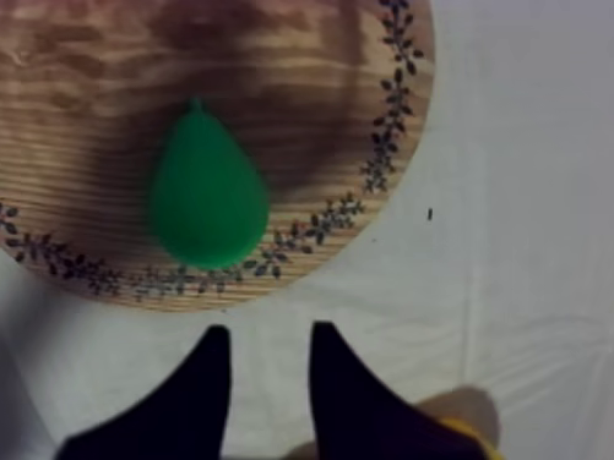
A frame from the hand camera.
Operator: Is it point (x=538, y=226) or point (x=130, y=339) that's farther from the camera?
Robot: point (x=538, y=226)
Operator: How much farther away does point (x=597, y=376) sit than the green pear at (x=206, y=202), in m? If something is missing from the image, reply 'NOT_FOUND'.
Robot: 0.210
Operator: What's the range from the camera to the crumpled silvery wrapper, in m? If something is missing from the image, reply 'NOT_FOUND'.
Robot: NOT_FOUND
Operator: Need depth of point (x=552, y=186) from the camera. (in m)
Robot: 0.328
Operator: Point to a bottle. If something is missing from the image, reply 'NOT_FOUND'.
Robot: NOT_FOUND
